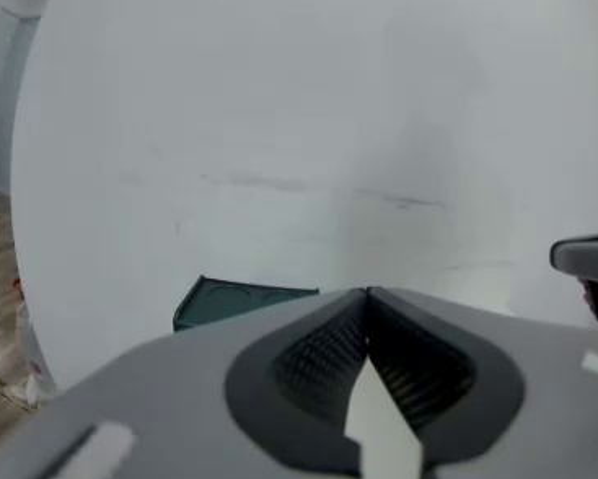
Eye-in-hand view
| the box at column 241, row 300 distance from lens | 468 mm. |
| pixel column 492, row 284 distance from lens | 547 mm. |
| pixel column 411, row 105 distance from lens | 398 mm. |
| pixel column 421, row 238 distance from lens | 494 mm. |
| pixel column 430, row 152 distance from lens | 431 mm. |
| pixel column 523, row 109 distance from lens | 391 mm. |
